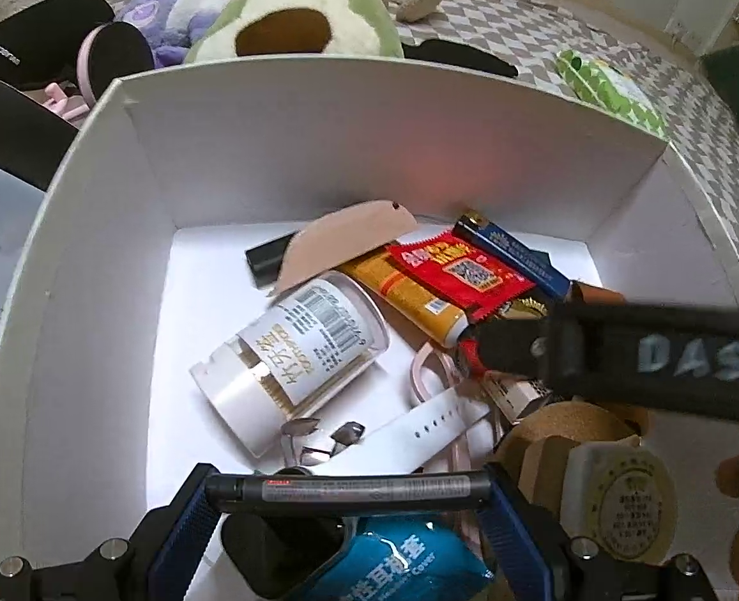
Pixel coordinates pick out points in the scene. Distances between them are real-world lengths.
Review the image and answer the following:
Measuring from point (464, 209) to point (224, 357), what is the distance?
17.4 cm

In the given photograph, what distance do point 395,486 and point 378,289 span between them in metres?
0.12

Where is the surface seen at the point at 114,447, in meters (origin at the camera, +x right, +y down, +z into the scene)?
(-0.109, 0.059, 0.133)

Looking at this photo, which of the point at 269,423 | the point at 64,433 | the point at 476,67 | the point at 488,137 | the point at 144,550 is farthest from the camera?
the point at 476,67

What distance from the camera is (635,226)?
222 millimetres

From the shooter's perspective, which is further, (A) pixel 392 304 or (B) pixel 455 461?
(A) pixel 392 304

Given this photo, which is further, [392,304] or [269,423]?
[392,304]

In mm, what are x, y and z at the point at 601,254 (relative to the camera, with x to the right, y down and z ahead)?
(174, -41, 259)

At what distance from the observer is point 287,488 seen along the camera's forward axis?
0.09m

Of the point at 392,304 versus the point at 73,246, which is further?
the point at 392,304

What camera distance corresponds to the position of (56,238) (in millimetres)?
101

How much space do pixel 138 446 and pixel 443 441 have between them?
14.4cm

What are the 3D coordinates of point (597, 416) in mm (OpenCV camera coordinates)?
(108, 49, 156)

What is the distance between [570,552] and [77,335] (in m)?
0.17

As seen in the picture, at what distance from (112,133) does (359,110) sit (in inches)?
4.45

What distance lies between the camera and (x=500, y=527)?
85 millimetres

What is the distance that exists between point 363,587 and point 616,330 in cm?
11.1

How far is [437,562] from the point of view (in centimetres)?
11.4

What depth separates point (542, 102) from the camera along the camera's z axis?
168 millimetres

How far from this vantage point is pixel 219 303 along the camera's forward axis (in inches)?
8.25

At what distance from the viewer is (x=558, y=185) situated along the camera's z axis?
0.22 metres

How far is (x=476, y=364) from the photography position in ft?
0.58

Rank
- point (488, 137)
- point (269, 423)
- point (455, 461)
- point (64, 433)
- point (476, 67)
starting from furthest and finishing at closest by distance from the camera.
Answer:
point (476, 67) > point (488, 137) > point (455, 461) > point (269, 423) > point (64, 433)
